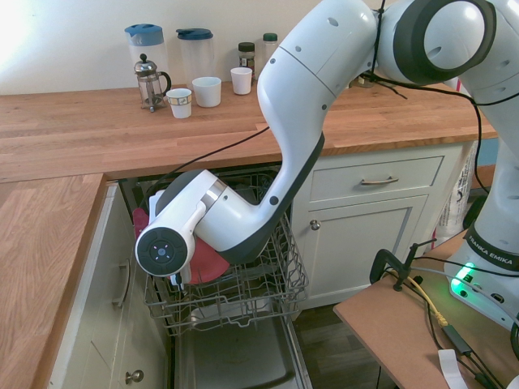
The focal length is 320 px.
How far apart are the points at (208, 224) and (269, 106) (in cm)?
19.9
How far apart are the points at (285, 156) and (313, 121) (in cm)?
6.2
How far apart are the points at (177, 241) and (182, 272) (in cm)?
19.7
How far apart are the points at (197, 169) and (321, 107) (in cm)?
21.6
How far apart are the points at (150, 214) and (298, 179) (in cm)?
28.8
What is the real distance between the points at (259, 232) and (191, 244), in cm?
10.4
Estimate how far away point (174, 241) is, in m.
0.44
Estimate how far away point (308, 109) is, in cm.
39.9
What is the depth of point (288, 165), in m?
0.45
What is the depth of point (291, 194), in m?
0.46
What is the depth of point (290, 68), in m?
0.38
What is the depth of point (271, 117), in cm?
41.3
